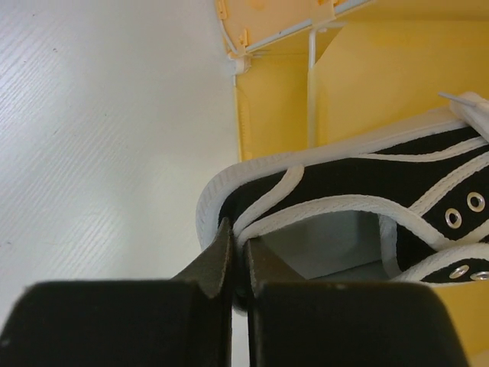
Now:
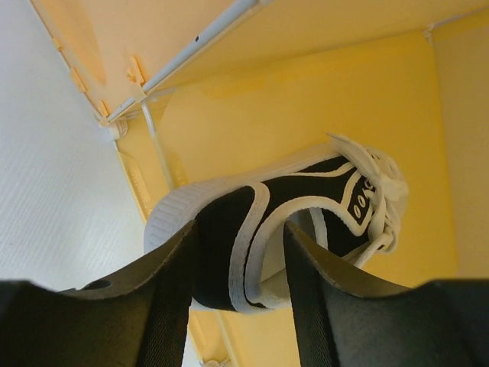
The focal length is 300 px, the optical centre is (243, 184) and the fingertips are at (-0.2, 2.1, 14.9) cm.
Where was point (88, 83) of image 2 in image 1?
[231, 10]
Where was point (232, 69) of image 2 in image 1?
[406, 18]
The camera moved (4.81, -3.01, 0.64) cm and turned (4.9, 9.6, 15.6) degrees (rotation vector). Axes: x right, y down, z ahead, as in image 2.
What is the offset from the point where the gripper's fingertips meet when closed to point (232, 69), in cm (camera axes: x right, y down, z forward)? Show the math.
In image 1: (406, 18)
Lens distortion: small
With the camera's turn undone = (406, 18) rotated by (-4.9, -9.6, -15.6) degrees = (300, 31)
Parallax in x = 300 - 232 = 68 px
Pixels from centre = 300 - 243 = 57 px
Depth = (focal length * move right - pixels from centre * move ahead) / parallax = (300 * 4.81 - 57 * 0.64) / 68 = (1443 - 36.48) / 68 = 1406.52 / 68 = 20.7 cm
Right of the camera = (x - centre x) * depth / focal length = (232 - 243) * 20.7 / 300 = -0.8 cm
Down from the camera = (y - centre y) * depth / focal length = (69 - 184) * 20.7 / 300 = -7.9 cm
Offset = (right, down, depth) - fingertips = (-0.8, -7.9, 20.7) - (-0.2, 2.1, 14.9) = (-0.6, -10.0, 5.8) cm
If I closed now, would that point be between the fingertips? no
